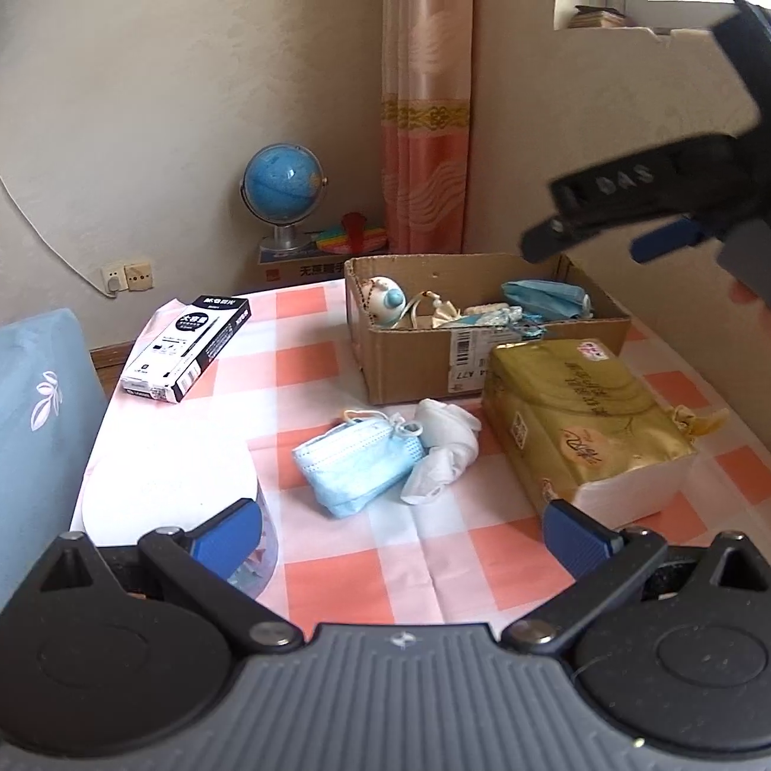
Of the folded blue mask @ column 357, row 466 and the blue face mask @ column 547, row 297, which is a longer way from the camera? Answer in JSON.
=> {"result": "blue face mask"}
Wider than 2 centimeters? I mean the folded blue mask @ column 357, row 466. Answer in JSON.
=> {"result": true}
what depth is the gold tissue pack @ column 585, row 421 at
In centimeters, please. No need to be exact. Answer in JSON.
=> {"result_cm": 24}
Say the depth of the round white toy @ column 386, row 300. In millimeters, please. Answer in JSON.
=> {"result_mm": 376}
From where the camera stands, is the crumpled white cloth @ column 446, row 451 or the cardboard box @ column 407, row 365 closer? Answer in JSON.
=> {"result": "crumpled white cloth"}
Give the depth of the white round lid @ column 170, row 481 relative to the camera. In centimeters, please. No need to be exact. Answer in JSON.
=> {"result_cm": 20}
